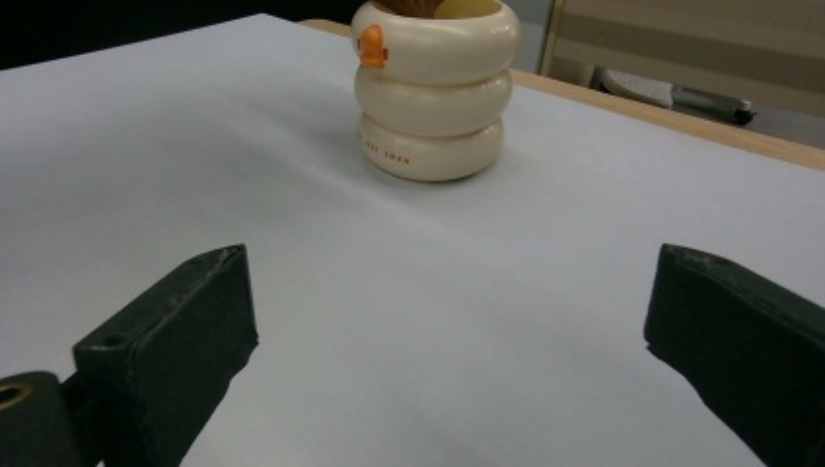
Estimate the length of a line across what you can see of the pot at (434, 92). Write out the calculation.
Physical size ~ 9.6 cm
Opposite edges: (355, 91), (510, 91)
Size in pixels = 510 - 355 = 155 px
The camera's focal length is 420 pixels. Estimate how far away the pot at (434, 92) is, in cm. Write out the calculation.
Distance from the camera = focal length * physical size / size in pixels = 420 * 9.6 / 155 = 26.0 cm
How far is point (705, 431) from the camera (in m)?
0.160
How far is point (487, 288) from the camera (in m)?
0.213
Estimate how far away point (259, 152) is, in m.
0.309
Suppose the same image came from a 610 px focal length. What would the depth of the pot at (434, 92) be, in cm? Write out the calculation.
Distance from the camera = focal length * physical size / size in pixels = 610 * 9.6 / 155 = 37.8 cm
